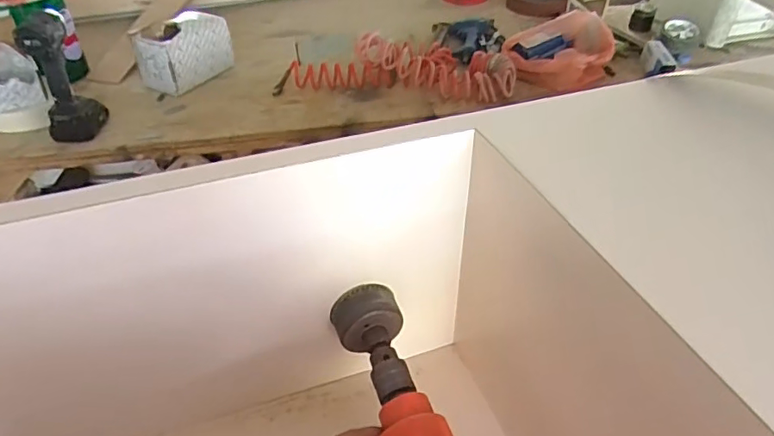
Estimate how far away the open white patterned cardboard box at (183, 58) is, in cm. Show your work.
Edge pixels: (139, 72), (229, 32)
Real size ≈ 22.9 cm
Apparent size = √((229 - 139)² + (72 - 32)²) = 98 px
Focal length ≈ 540 px
Distance from the camera = focal length · real size / apparent size = 540 · 22.9 / 98 = 126.2 cm
